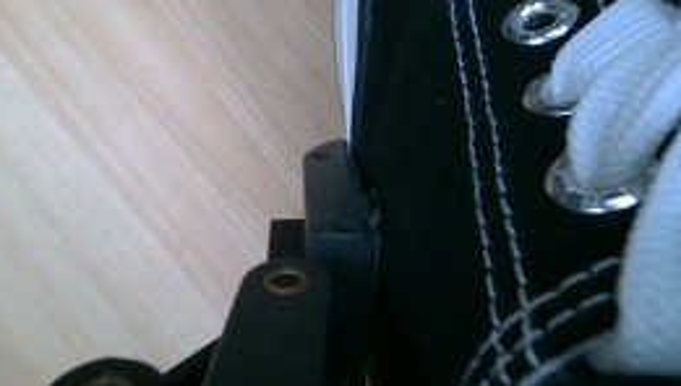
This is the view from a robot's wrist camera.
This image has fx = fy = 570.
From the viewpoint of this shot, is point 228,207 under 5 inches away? Nope.
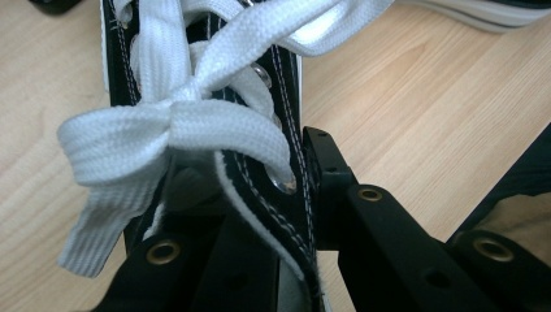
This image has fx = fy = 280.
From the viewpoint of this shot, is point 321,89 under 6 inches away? Nope.
